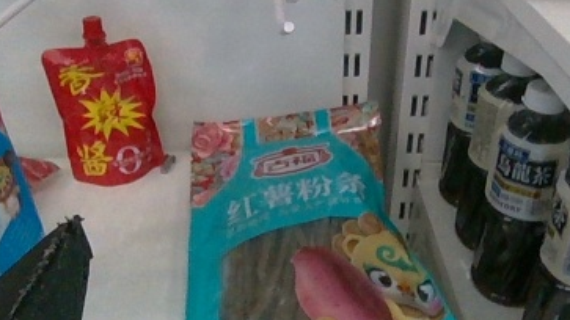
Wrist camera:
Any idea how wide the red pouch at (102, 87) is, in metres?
Best guess: 0.094 m.
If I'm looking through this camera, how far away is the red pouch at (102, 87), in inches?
It's about 23.7 in away.
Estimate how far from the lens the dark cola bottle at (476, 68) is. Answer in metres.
The camera is 0.606 m from the dark cola bottle at (476, 68).
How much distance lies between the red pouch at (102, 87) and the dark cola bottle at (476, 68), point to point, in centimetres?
35.7 cm
